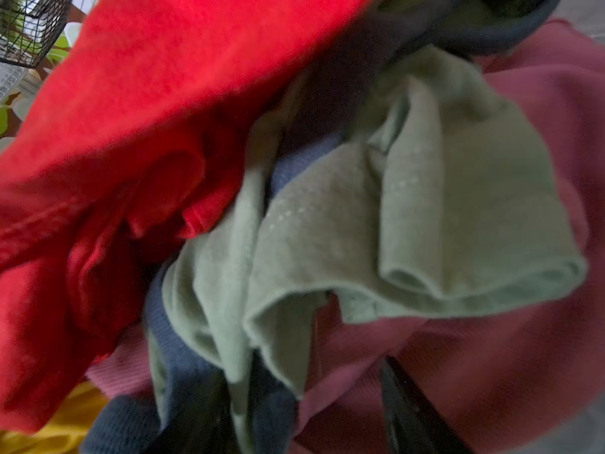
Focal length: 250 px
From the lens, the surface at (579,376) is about 8.8 centimetres away.
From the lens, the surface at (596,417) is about 10.1 centimetres away.
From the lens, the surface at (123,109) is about 6.0 centimetres away.
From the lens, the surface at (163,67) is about 6.2 centimetres away.
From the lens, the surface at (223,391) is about 8.1 centimetres away.
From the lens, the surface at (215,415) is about 7.7 centimetres away.
